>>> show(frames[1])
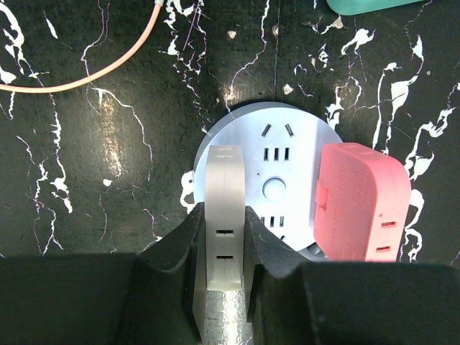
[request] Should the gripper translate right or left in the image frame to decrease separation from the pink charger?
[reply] Right.
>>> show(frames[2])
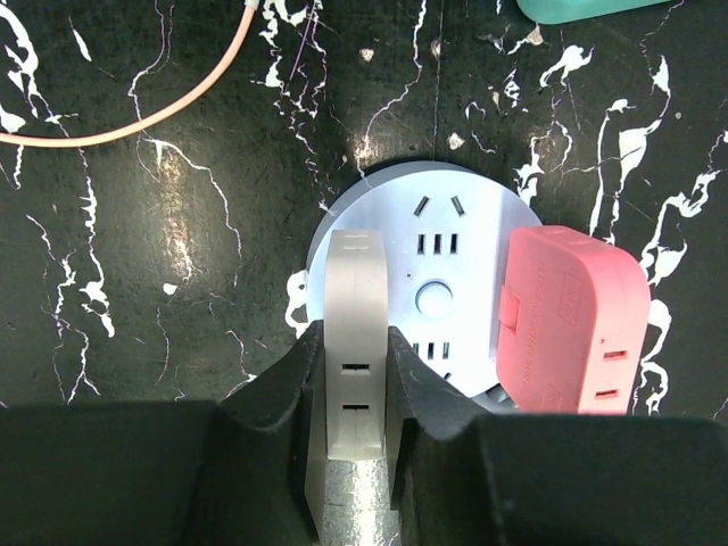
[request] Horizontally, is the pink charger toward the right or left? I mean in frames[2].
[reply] Right.
